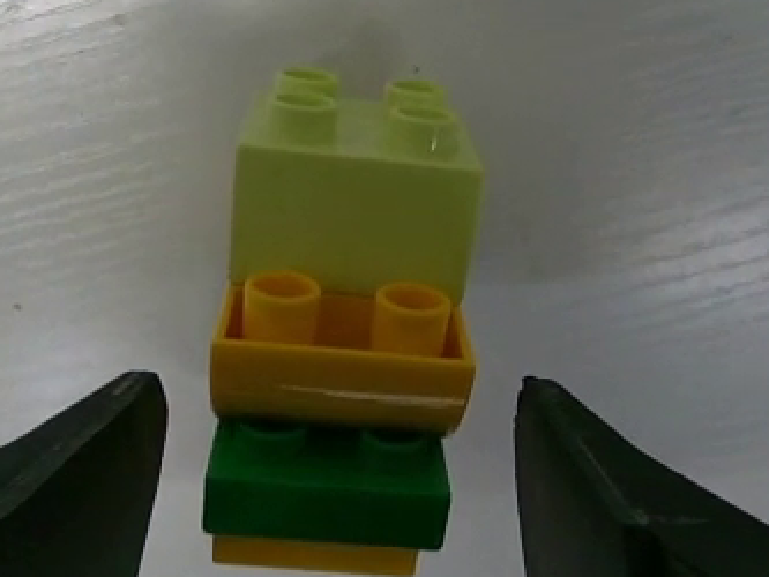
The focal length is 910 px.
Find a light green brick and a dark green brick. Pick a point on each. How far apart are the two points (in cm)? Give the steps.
Light green brick: pixel (356, 195), depth ≈ 11.4 cm
Dark green brick: pixel (280, 478), depth ≈ 11.2 cm
Difference across the image ≈ 3.7 cm
Depth difference = 11.4 − 11.2 = 0.2 cm
Total distance = √(difference across the image² + depth difference²) = √(3.7² + 0.2²) = 3.7 cm
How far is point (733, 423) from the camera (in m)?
0.186
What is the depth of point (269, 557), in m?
0.120
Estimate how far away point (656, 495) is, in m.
0.093
